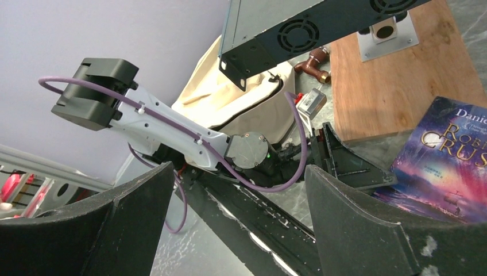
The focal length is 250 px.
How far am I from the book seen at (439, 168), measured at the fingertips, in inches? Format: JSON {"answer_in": 13.1}
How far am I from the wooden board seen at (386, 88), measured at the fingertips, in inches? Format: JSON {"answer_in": 16.2}
